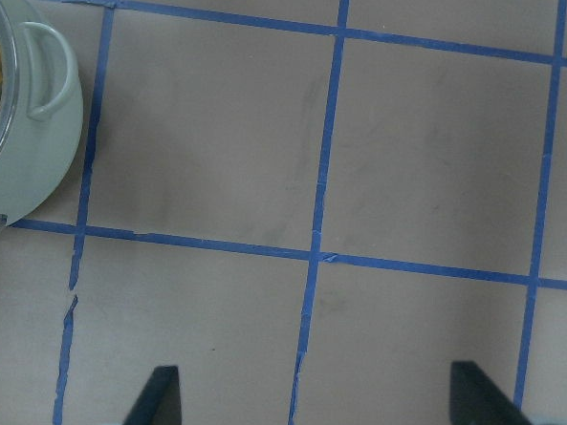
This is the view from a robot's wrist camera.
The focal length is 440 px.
depth from camera for the spot at pixel column 437, row 117
Tell me briefly.
Answer:
Estimated at 47.1 cm.
Is it the case that the spot at pixel column 235, row 120 is closer to the camera than the pot? If it isn't there, say "NOT_FOUND".
Answer:
No.
